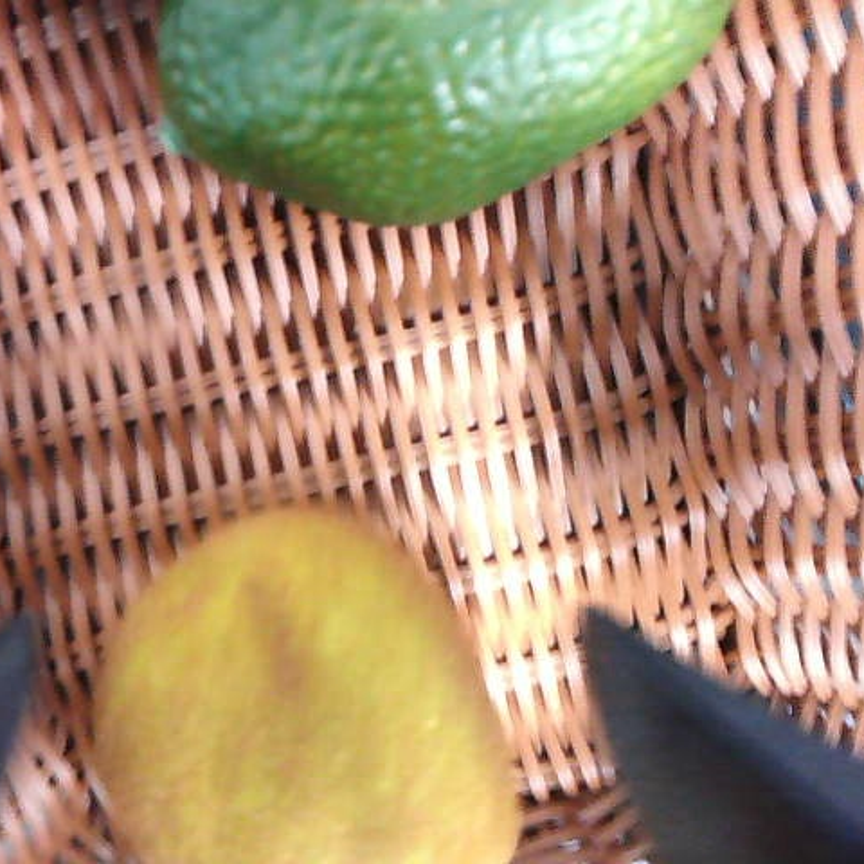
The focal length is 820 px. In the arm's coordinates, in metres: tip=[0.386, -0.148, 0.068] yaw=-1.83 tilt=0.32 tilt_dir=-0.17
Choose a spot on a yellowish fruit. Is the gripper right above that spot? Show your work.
Yellowish fruit: at (299, 702)
Going straight down, the gripper lands at: (318, 629)
Error right in the image ≈ -0.003 m
Error up in the image ≈ -0.005 m
Image right, in the arm's axes = (cos(yaw), sin(yaw)) = (cos(-1.83), sin(-1.83)) = (-0.256, -0.967)
Image up, in the arm's axes = (-sin(yaw), cos(yaw)) = (0.967, -0.256)
Move = error right × image right + error up × image up = -0.003 × (-0.256, -0.967) + (-0.005) × (0.967, -0.256) = (-0.004, 0.004) m
New position = tip + move = (0.386, -0.148) + (-0.004, 0.004) = (0.382, -0.144) m
Length of the move = √((-0.004)² + 0.004²) = 0.006 m
Lined up (within 0.02 m)? 0.006 < 0.02, so yes
